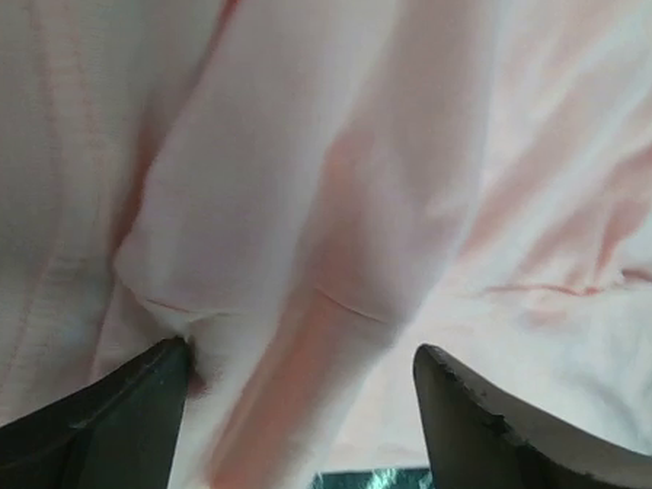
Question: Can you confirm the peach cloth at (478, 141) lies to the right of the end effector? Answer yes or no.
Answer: yes

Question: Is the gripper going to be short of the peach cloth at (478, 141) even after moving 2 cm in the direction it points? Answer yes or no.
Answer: yes

